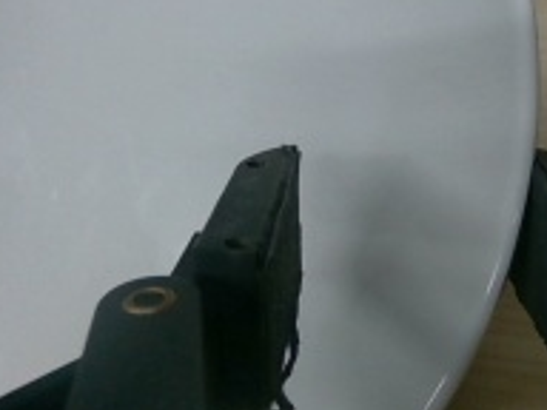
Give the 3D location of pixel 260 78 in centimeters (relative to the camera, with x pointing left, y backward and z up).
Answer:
(0.2, -12.5, 2.6)

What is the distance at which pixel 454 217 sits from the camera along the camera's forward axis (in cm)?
8.8

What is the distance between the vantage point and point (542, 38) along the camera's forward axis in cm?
15.9

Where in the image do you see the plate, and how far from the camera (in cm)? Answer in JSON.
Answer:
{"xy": [180, 27], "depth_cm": 14.4}

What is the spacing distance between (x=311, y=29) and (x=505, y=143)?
0.05 metres

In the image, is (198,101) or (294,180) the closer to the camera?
(294,180)

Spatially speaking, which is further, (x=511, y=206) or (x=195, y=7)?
(x=195, y=7)

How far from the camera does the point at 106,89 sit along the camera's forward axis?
159 millimetres

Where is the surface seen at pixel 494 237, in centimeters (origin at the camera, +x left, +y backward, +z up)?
(-3.1, -8.4, -0.5)

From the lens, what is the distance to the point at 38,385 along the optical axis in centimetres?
6.9

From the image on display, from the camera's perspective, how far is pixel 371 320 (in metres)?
0.09

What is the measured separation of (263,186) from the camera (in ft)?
0.28

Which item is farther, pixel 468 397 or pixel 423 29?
pixel 468 397

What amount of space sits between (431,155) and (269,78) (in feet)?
0.14

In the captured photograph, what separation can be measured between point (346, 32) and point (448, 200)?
1.47 inches

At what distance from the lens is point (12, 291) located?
0.539ft

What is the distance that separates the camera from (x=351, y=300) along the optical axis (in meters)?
0.10
